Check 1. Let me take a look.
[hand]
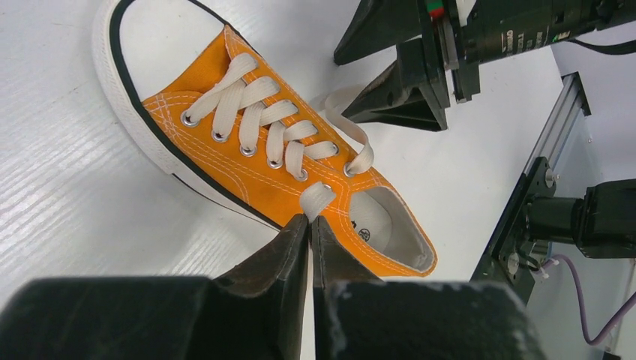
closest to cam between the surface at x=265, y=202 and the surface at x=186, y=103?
The surface at x=186, y=103, by the look of it.

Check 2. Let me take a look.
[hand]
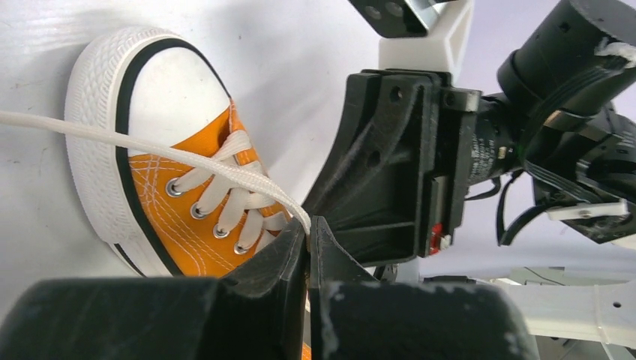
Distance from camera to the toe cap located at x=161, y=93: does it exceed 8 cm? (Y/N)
Y.

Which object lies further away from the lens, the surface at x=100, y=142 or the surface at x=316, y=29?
That's the surface at x=316, y=29.

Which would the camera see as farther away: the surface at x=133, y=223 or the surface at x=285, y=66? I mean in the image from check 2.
It would be the surface at x=285, y=66.

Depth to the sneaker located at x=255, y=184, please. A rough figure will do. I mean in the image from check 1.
It's 18 cm away.

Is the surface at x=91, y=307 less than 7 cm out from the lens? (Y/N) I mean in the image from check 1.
Y.

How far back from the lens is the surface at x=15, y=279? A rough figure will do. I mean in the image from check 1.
It's 16 cm away.

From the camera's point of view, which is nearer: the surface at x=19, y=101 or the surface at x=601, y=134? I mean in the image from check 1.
The surface at x=19, y=101 is closest.

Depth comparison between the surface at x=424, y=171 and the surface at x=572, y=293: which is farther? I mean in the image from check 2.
The surface at x=572, y=293 lies farther out.

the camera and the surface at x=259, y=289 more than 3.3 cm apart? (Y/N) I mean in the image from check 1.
Y.

